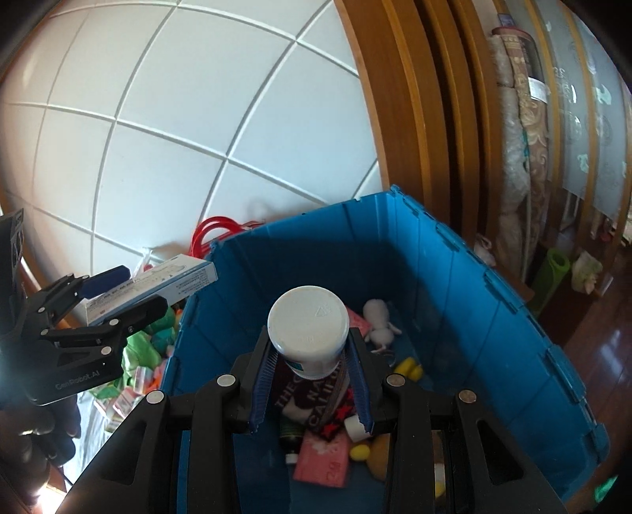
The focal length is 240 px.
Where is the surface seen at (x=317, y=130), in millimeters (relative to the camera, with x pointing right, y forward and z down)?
(20, 641, -416)

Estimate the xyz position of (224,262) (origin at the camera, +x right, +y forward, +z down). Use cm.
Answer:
(-17.6, 47.3, -1.6)

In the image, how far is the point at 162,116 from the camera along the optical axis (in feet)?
1.673

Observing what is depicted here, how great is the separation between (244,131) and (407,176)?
499 mm

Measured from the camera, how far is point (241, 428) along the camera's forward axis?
6.4 centimetres

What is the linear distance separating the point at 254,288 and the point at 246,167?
14.53 inches

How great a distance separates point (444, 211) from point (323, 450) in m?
0.742

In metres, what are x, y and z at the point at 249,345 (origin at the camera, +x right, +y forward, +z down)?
(-0.120, 0.445, 0.145)

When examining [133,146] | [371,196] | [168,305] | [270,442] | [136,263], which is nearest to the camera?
[168,305]

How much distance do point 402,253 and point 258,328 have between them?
346 millimetres

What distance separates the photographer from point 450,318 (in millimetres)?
321

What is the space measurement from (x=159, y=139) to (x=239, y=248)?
45.6 cm

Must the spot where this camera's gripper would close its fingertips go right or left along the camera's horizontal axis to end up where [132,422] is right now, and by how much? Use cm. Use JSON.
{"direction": "left", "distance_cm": 5.6}

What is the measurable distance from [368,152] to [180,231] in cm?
67.0

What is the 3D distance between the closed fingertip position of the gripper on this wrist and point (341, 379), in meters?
0.301

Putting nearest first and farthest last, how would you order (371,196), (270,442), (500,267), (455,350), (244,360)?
(244,360)
(455,350)
(270,442)
(371,196)
(500,267)

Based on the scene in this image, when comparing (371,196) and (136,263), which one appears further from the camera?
(136,263)

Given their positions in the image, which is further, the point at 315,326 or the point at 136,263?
the point at 136,263

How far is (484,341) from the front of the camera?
23.3cm

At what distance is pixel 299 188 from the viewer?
736mm

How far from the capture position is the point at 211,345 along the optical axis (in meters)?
0.326

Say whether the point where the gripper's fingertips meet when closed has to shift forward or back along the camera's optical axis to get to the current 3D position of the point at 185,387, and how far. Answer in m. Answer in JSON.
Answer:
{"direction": "forward", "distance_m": 0.106}

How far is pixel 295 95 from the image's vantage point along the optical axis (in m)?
0.568

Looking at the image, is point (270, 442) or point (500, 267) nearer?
point (270, 442)

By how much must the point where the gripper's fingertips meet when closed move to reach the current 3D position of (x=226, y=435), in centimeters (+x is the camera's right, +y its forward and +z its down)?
(-2.6, -7.2, 1.2)

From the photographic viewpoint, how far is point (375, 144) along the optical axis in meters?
0.626

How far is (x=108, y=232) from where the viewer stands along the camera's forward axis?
2.135ft
